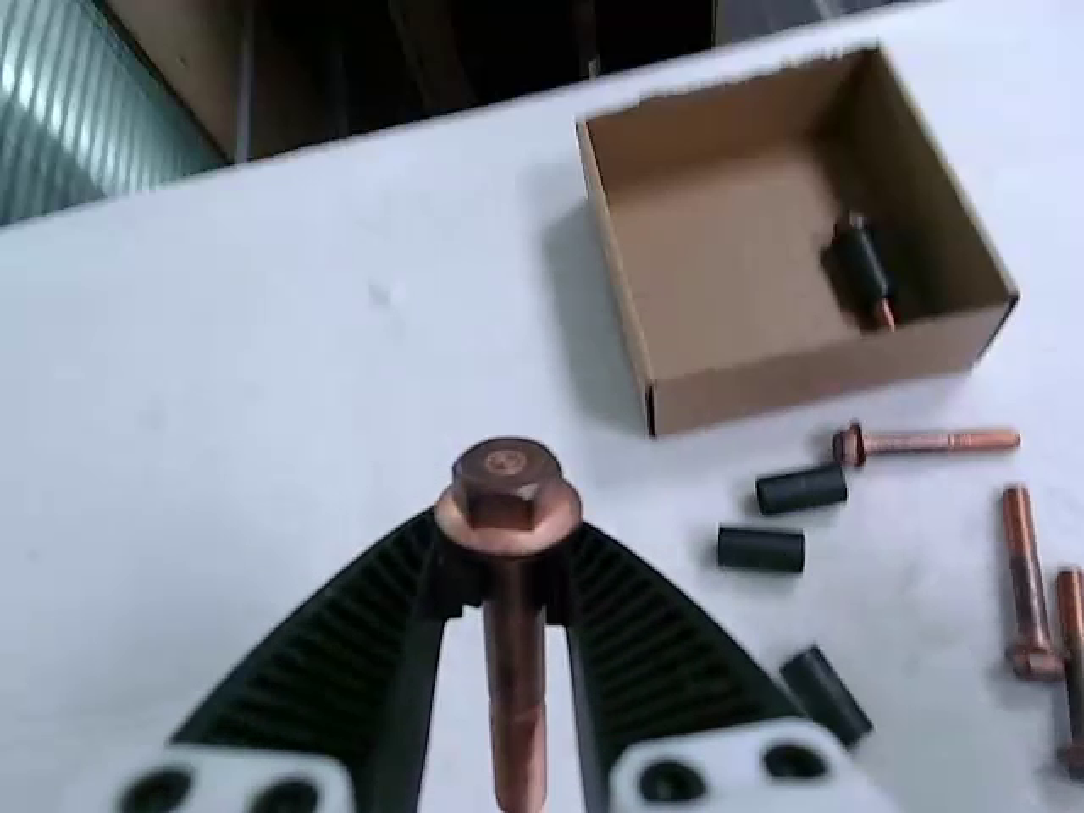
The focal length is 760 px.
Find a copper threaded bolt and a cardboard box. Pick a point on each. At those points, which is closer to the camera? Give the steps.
Copper threaded bolt: pixel (1034, 656), depth ≈ 27.9 cm
Cardboard box: pixel (720, 187), depth ≈ 41.1 cm
Depths: 27.9 < 41.1
Closer to the camera: copper threaded bolt
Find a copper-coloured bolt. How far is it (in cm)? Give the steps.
Position in the image: (852, 444)
Edge pixels: (832, 444), (1018, 444)
Size in pixels = 1018 − 832 = 186 px
True size ≈ 7.6 cm
Distance = focal length × true size ÷ size in pixels = 760 × 7.6 ÷ 186 = 31.1 cm
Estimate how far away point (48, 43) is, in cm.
80.5
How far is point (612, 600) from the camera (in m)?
0.103
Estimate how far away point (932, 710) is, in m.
0.284
